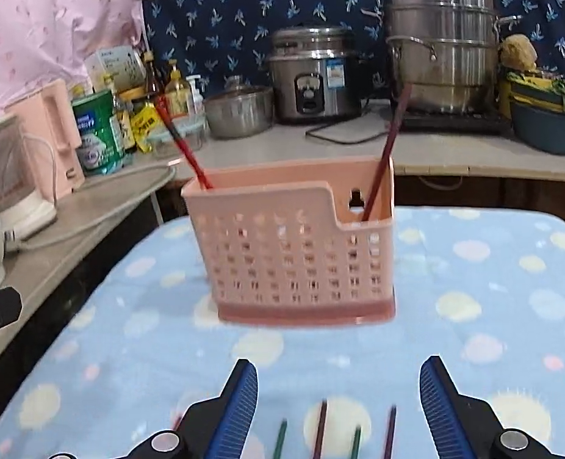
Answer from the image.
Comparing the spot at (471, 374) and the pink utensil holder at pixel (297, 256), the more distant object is the pink utensil holder at pixel (297, 256).
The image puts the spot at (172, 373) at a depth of 33.6 centimeters.
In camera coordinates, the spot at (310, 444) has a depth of 24.8 centimeters.
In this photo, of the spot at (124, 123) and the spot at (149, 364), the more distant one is the spot at (124, 123).
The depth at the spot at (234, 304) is 38.0 centimeters.
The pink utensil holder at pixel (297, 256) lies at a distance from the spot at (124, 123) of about 87.6 centimeters.
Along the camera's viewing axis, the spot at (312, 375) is 30.5 centimeters out.
